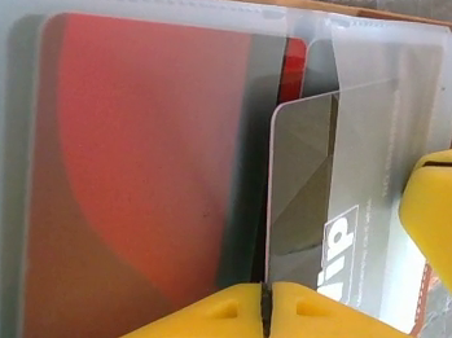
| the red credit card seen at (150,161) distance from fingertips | 4 cm. |
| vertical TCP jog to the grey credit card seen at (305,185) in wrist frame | 2 cm up. |
